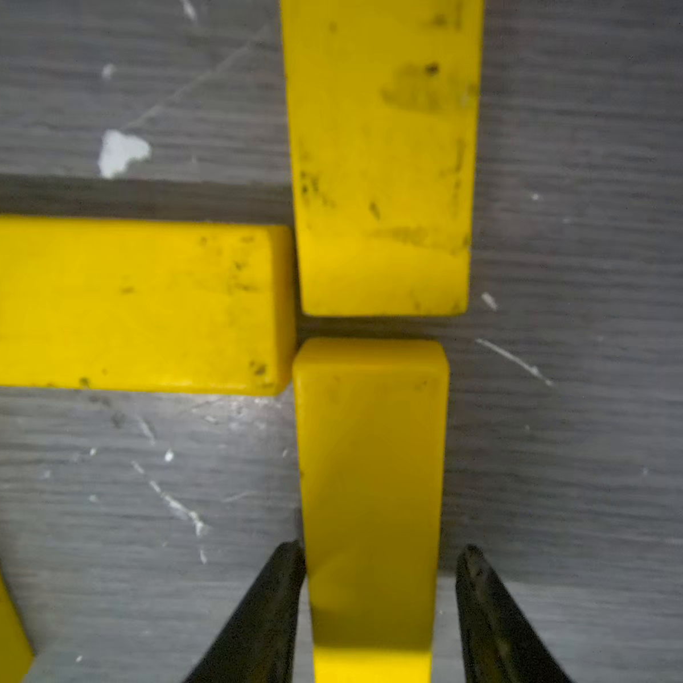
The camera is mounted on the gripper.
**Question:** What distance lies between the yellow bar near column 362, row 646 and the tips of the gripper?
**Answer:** 1.8 cm

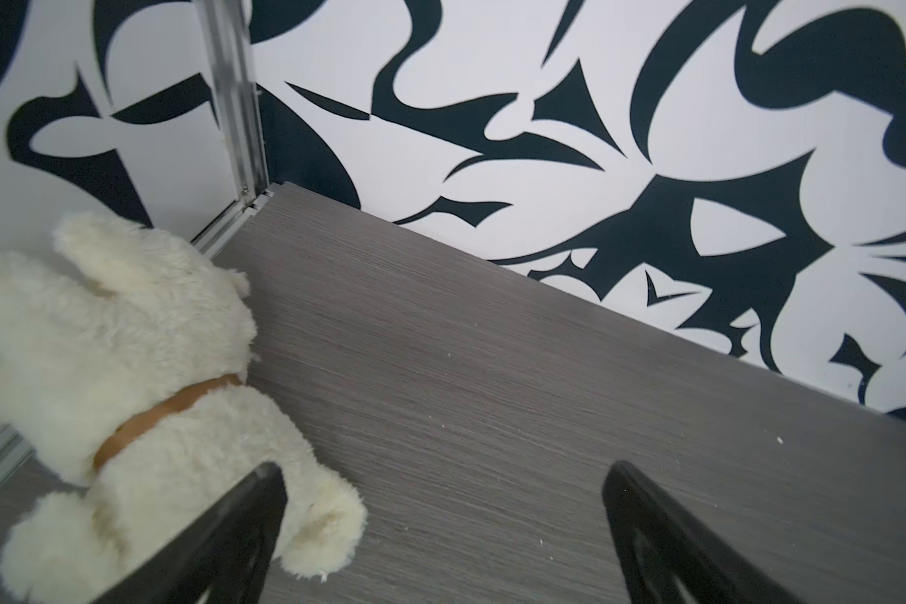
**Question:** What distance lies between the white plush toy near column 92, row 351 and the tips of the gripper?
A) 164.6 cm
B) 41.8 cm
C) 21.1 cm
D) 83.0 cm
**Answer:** C) 21.1 cm

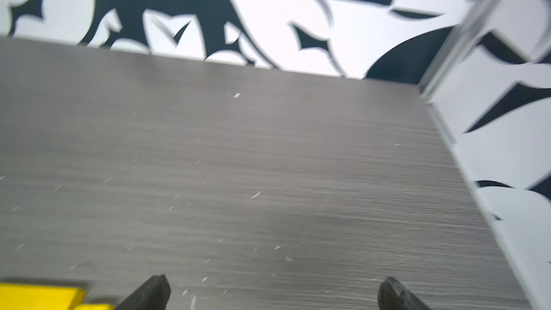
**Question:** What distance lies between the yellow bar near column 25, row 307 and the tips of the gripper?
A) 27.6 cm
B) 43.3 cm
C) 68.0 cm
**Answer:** A) 27.6 cm

